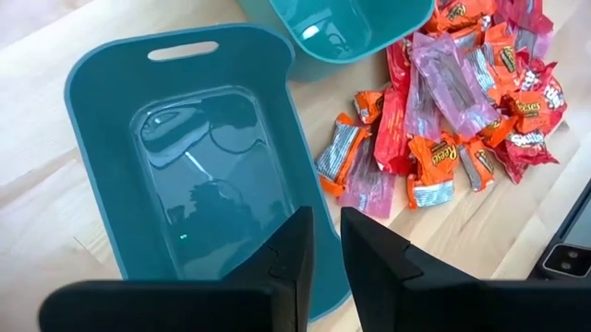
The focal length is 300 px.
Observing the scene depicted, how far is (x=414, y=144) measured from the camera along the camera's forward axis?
0.300m

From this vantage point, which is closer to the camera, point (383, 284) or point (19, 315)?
point (383, 284)

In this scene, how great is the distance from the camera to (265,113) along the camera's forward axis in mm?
275

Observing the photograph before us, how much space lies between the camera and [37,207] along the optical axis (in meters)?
0.222

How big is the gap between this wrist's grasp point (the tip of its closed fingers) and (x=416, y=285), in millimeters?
56

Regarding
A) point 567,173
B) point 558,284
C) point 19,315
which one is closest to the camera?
point 558,284

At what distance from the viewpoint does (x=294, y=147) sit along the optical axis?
247mm

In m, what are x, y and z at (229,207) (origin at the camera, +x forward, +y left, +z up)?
(0.262, 0.060, -0.034)

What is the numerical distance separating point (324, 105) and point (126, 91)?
0.571 feet

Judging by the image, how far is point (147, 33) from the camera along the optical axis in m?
0.256

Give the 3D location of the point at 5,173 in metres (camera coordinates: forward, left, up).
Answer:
(0.217, 0.215, -0.004)

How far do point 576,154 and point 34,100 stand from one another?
0.622 metres

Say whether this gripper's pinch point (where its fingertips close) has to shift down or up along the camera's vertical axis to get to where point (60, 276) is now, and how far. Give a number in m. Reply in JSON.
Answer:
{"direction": "down", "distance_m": 0.062}

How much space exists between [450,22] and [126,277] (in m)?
0.381

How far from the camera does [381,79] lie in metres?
0.326

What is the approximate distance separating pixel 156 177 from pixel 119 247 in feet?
0.295

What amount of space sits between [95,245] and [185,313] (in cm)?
24.7

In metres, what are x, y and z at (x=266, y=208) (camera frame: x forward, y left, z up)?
(0.272, 0.029, -0.036)

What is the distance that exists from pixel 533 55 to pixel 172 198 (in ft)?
1.572

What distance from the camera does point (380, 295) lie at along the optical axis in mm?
65

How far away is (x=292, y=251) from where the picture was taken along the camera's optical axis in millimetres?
69

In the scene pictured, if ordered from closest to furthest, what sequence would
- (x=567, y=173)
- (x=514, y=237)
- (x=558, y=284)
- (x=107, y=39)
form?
1. (x=558, y=284)
2. (x=107, y=39)
3. (x=514, y=237)
4. (x=567, y=173)

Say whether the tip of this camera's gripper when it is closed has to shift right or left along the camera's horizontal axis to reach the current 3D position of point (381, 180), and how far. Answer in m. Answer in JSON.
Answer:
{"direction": "right", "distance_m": 0.075}

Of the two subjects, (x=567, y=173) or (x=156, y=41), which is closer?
(x=156, y=41)

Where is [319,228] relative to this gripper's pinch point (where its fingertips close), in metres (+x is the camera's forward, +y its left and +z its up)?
(0.126, -0.007, -0.028)

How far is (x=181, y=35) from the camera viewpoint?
0.189 meters

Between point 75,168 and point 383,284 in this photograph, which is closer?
point 383,284
